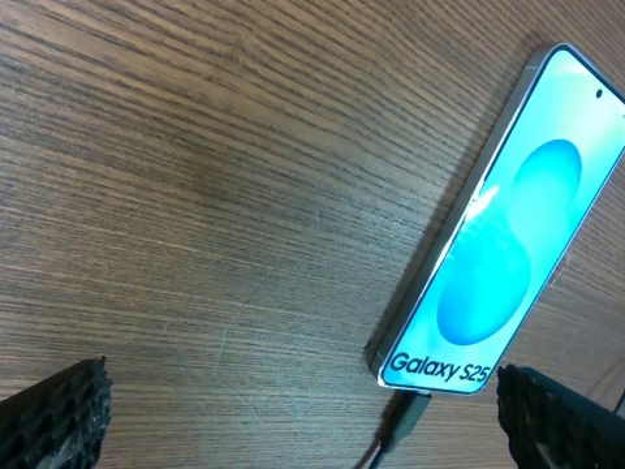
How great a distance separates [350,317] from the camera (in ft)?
0.531

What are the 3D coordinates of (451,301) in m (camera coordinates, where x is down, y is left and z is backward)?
(0.027, -0.056, -0.171)

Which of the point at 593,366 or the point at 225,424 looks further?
the point at 593,366

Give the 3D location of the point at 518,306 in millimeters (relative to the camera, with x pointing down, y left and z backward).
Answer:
(33, -94, -191)

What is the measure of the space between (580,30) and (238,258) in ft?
0.497

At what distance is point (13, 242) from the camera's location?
4.10 inches

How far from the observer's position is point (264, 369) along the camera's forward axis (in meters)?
0.154

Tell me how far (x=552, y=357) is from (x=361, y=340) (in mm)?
143

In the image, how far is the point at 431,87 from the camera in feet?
0.455

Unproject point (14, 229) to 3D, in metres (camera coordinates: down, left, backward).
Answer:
(-0.001, 0.073, -0.103)

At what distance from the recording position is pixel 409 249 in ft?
0.531

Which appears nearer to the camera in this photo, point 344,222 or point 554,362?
point 344,222

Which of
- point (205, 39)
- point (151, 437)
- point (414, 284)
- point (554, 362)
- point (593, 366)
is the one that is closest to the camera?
point (205, 39)

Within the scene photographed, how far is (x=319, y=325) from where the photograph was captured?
15.7 cm

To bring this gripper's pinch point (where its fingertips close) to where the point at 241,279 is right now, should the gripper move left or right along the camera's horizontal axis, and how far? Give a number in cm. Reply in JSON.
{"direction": "left", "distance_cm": 2.2}

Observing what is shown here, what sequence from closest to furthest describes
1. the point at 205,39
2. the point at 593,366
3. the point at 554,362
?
the point at 205,39, the point at 554,362, the point at 593,366

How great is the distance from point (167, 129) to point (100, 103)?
16 mm

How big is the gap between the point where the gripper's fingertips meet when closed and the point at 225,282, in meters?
0.050

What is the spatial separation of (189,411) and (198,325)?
0.115ft

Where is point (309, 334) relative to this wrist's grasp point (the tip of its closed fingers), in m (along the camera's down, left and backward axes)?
(0.003, 0.001, -0.061)

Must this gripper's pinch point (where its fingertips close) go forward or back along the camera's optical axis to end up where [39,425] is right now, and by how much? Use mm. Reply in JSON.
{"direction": "back", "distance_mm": 23}

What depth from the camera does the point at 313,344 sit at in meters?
0.159

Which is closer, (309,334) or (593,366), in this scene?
(309,334)

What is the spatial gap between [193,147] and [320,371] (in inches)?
3.94

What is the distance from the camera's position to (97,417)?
9.1cm

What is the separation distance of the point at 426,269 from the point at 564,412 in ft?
0.294

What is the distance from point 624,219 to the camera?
0.220 metres
